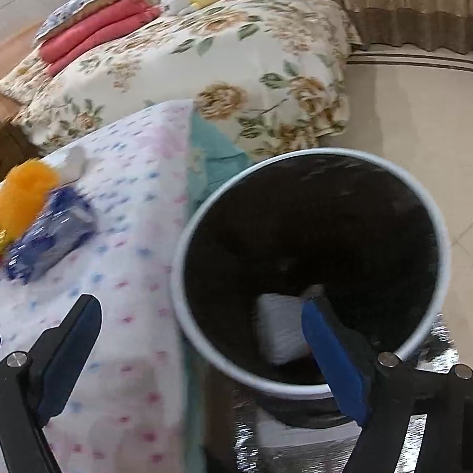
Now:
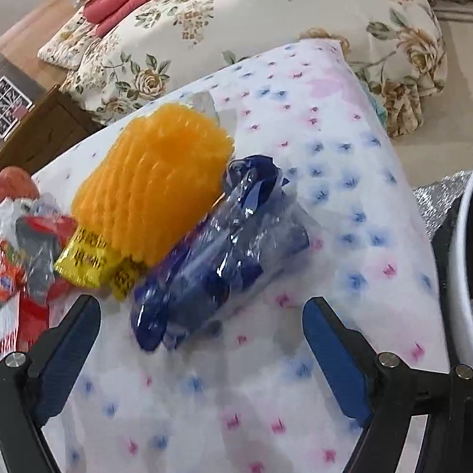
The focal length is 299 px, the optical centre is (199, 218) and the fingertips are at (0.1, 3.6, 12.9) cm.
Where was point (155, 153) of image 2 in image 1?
[18, 186]
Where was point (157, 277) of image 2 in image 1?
[16, 244]
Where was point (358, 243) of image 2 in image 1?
[115, 231]
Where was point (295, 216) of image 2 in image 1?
[81, 216]
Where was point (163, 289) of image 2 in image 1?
[16, 248]
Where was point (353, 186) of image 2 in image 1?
[124, 202]
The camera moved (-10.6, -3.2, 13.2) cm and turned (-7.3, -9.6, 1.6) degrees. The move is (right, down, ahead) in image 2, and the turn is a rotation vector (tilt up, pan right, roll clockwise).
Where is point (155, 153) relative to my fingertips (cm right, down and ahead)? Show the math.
Match in image 1: (18, 186)
Lens distortion: too large to triangulate
Depth by eye ≈ 12.2 cm
Right of the camera = (x - centre x) × depth / focal length = (155 - 199) × 12.2 / 299 = -1.8 cm
Down from the camera = (y - centre y) × depth / focal length = (153 - 218) × 12.2 / 299 = -2.7 cm
Offset = (right, down, depth) - fingertips = (-1.8, -2.7, 12.2) - (0.1, 3.6, 12.9) = (-1.9, -6.3, -0.7) cm
Between the fingers? no
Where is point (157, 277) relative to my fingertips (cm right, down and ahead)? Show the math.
Match in image 1: (16, 244)
Lens distortion: too large to triangulate
Depth by eye ≈ 13.0 cm
Right of the camera = (x - centre x) × depth / focal length = (157 - 199) × 13.0 / 299 = -1.8 cm
Down from the camera = (y - centre y) × depth / focal length = (277 - 218) × 13.0 / 299 = 2.6 cm
Offset = (right, down, depth) - fingertips = (-1.8, 2.6, 13.0) - (0.1, 3.6, 12.9) = (-1.9, -1.0, 0.1) cm
Between the fingers? yes
